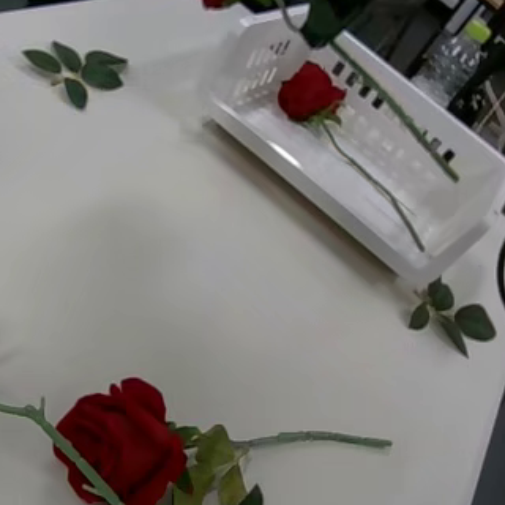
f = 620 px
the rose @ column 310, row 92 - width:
2.9 in
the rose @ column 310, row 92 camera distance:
32.0 in
